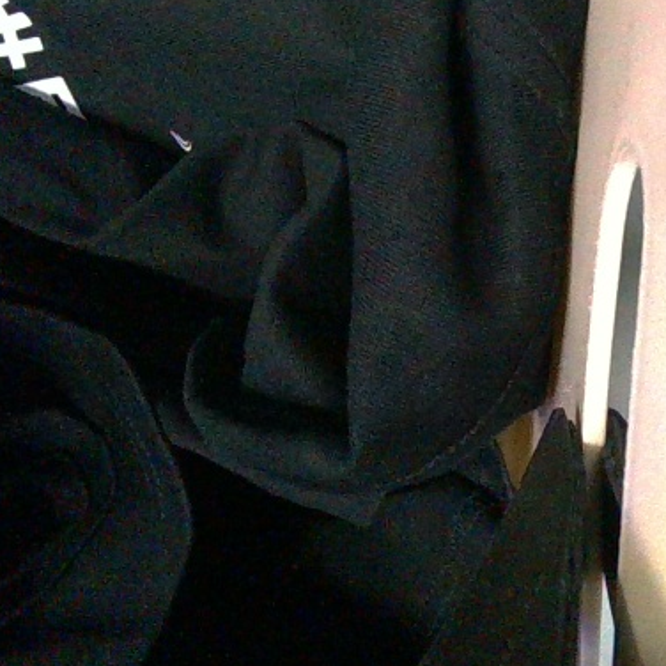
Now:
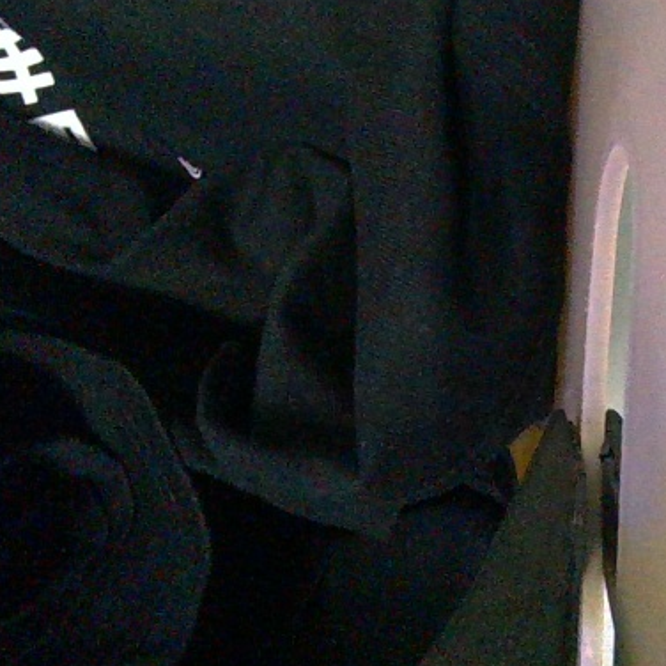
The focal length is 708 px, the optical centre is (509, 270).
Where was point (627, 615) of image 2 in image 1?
on the gripper
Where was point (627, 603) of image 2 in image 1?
on the gripper
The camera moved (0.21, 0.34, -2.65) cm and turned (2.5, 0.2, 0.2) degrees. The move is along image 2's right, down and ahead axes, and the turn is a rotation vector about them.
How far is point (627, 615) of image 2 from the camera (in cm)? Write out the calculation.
In image 1: it moves with the camera, so can't triangulate
Estimated depth ≈ 7.6 cm
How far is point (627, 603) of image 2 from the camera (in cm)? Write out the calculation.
In image 1: it moves with the camera, so can't triangulate
Estimated depth ≈ 7.6 cm
